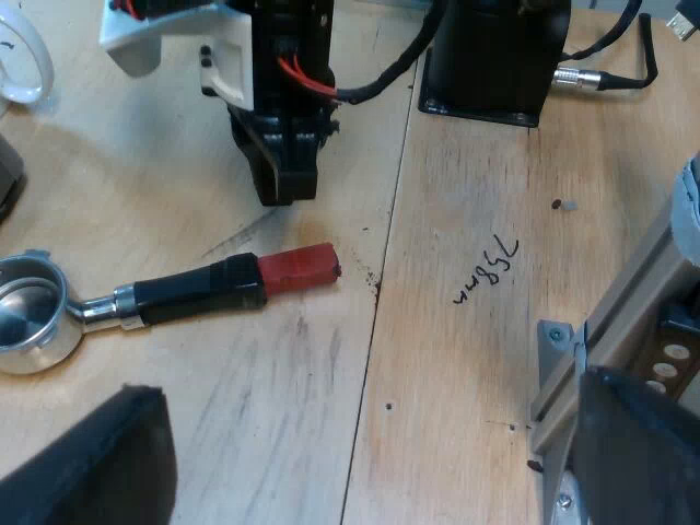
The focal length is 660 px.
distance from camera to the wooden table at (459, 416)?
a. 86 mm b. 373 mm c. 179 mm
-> b. 373 mm
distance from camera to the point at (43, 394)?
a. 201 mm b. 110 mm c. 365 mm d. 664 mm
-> c. 365 mm
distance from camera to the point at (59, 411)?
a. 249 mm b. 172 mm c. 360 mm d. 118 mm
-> c. 360 mm
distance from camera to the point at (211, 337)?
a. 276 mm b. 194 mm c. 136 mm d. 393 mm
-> d. 393 mm
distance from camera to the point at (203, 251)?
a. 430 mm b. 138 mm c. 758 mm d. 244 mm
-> a. 430 mm
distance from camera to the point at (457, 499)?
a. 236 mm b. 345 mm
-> b. 345 mm
